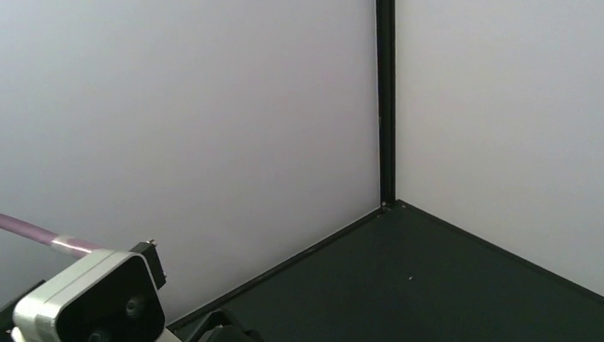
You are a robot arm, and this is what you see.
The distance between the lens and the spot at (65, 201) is 21.9 inches.
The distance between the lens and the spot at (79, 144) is 21.5 inches.
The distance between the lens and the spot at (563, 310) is 24.0 inches.
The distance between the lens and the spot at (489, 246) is 30.2 inches.
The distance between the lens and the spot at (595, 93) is 21.8 inches.
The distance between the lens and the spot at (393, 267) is 29.4 inches.
